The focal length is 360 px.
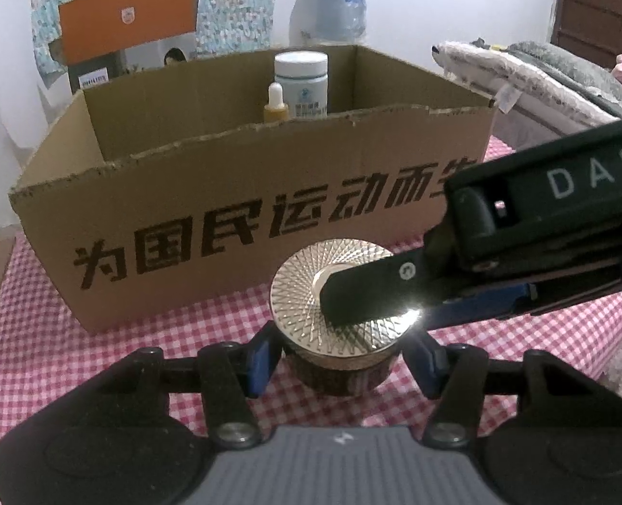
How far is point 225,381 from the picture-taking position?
82mm

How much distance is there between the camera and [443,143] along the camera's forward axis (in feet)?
0.707

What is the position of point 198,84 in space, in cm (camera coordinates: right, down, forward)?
(-11.8, -17.0, 32.6)

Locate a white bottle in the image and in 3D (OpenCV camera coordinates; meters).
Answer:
(302, 82), at (-0.010, -0.158, 0.307)

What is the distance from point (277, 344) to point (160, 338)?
0.116 meters

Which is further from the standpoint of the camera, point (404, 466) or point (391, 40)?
point (391, 40)

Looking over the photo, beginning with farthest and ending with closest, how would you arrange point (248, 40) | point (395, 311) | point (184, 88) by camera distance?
point (248, 40) → point (184, 88) → point (395, 311)

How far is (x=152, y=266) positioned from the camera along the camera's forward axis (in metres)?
0.192

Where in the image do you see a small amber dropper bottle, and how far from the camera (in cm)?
[276,104], 26.5 cm

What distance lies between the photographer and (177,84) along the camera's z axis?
317 mm

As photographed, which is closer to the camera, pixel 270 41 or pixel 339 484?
pixel 339 484

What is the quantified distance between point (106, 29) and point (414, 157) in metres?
1.085

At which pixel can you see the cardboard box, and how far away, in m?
[243, 186], 0.183 m

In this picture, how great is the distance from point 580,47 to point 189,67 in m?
3.123

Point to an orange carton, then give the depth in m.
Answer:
[128,19], 0.808 m

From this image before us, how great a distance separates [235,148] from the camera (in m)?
0.167

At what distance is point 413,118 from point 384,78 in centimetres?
16.8

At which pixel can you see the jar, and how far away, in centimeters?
(298, 312), 12.7 centimeters

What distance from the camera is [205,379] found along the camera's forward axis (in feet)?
0.272

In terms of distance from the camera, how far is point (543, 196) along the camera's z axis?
58mm

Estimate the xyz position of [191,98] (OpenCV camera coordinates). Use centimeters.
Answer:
(-12.7, -15.8, 33.2)

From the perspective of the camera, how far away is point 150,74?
299 millimetres

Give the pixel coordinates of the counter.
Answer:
[51, 348]
